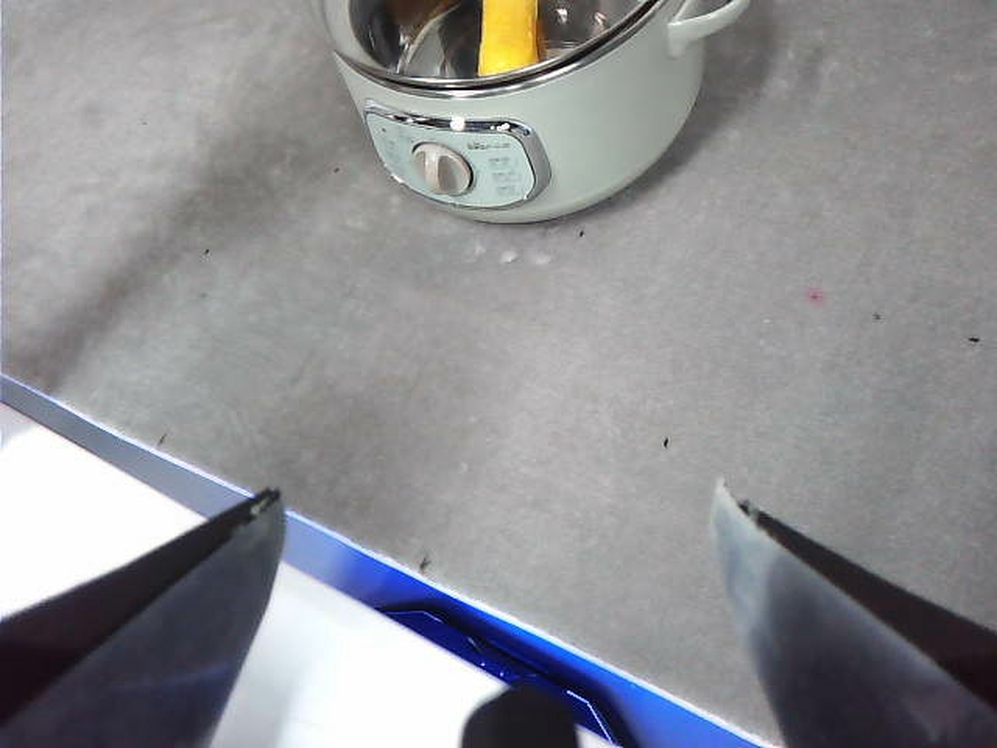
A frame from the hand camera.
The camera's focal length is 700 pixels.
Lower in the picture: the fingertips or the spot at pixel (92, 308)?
In the picture, the fingertips appear lower than the spot at pixel (92, 308).

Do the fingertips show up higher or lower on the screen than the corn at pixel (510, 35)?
The fingertips are lower in the image.

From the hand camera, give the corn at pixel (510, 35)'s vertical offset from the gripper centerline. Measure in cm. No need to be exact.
Go 11 centimetres up.

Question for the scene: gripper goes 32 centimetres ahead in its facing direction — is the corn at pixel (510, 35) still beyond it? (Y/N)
Y.

